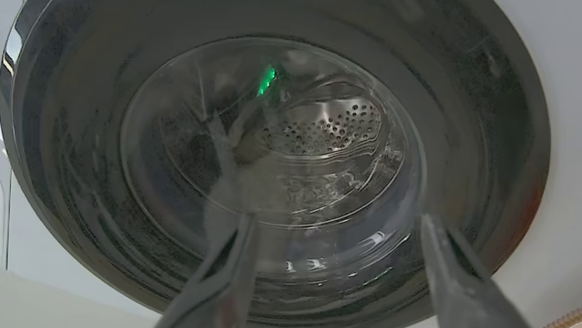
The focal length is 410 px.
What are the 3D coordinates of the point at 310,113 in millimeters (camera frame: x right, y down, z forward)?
(20, -53, 436)

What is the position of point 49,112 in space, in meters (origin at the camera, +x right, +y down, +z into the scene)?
(-0.206, -0.043, 0.379)

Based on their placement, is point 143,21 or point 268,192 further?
point 268,192

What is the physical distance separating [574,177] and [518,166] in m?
0.098

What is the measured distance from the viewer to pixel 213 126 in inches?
17.59

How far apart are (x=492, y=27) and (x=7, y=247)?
0.592m

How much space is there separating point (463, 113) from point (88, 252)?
41.1 centimetres

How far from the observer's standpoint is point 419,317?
48.3 cm

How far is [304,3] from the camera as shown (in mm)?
305

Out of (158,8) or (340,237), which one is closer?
(158,8)

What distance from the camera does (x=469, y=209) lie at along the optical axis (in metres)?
0.395

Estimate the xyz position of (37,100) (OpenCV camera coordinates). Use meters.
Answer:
(-0.213, -0.052, 0.374)

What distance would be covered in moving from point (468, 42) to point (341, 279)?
0.319 metres

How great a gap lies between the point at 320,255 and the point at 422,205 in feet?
0.532

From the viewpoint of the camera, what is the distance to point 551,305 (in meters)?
0.514

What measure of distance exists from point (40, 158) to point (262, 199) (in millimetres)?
225

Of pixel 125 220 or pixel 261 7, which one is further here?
pixel 125 220

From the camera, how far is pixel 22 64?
0.359m

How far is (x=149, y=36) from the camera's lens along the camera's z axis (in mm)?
338

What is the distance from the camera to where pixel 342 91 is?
1.359ft

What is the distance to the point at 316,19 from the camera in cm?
31.1
